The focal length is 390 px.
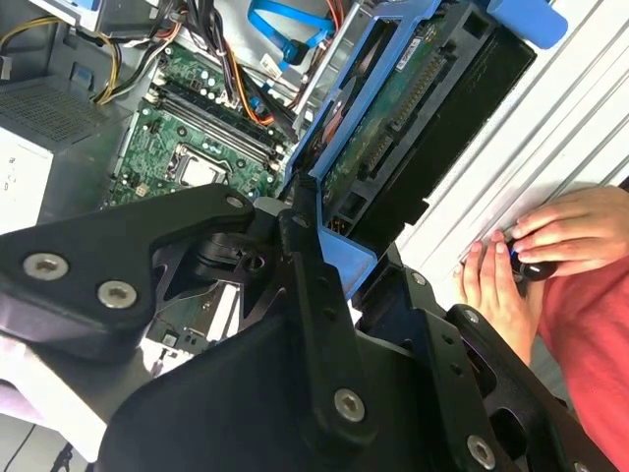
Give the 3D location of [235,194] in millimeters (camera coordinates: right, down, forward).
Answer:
(-24, -12, 119)

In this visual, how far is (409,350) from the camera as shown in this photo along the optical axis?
10.0cm

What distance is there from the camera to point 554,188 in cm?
48.7

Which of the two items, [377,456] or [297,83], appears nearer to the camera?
[377,456]

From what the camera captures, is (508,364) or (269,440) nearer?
(269,440)

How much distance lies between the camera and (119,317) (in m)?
0.066

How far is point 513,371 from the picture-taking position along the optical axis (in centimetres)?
10.3

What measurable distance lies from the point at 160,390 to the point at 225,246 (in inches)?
2.11

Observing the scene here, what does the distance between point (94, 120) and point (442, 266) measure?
0.464m

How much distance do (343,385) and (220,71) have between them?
1.365 ft

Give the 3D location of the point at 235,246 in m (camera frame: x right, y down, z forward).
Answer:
(-0.023, 0.004, 0.113)

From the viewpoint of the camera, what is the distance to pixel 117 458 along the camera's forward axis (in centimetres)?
5.2

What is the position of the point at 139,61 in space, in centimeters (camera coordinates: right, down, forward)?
(-18.9, -18.6, 41.9)

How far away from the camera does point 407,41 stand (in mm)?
132

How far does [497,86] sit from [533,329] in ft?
1.735

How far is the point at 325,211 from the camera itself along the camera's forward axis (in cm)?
14.0

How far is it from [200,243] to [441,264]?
1.613 feet

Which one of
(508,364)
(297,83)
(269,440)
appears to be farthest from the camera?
(297,83)

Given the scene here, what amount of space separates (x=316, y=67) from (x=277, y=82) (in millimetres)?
48

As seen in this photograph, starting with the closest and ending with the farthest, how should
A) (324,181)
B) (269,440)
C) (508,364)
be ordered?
(269,440)
(508,364)
(324,181)

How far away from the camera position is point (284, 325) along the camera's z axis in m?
0.086

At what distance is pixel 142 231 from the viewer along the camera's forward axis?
86 millimetres

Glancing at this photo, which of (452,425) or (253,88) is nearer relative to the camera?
(452,425)
